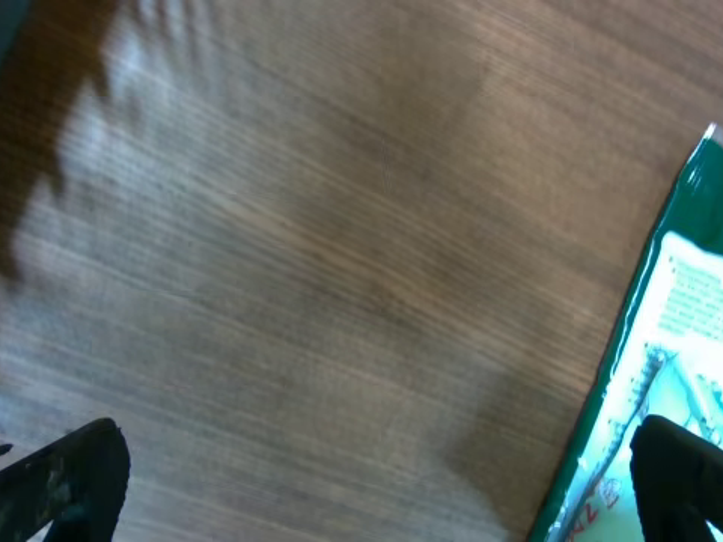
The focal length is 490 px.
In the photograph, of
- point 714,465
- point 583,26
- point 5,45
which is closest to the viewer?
point 714,465

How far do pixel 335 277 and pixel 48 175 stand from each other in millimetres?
107

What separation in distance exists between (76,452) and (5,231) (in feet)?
0.431

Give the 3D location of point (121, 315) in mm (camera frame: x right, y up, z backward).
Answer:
(-87, -16, -181)

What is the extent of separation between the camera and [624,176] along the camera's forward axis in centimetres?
19.6

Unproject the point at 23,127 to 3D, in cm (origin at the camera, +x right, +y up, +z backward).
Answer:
(-11.8, 5.0, -17.5)

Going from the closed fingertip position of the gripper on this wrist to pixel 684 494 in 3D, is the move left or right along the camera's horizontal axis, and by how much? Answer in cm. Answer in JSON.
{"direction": "right", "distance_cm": 4.4}

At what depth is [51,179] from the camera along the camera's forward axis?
177 mm

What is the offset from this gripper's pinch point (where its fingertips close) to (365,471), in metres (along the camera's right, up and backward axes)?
(-0.002, -0.046, -0.098)

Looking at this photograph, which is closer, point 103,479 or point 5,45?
point 103,479

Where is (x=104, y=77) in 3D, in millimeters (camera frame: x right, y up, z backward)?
(-91, 69, -176)

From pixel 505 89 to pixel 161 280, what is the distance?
0.150 meters

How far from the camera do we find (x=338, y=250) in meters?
0.187

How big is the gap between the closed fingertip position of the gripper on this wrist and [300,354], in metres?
0.097

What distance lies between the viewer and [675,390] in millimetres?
194

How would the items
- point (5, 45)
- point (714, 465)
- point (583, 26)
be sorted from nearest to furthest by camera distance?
point (714, 465), point (5, 45), point (583, 26)

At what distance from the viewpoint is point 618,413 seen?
0.646 feet

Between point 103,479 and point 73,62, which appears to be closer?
point 103,479

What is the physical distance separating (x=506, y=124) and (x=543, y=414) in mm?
119

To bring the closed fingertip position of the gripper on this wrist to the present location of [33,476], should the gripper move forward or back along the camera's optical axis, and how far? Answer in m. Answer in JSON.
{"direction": "back", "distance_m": 0.022}

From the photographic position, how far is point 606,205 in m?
0.196

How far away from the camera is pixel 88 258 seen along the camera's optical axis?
0.179 m

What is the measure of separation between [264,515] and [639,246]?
0.612 feet

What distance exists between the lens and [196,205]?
0.596ft

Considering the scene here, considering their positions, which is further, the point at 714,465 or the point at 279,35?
the point at 279,35

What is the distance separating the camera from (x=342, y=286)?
0.617 ft

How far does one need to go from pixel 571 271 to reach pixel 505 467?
85mm
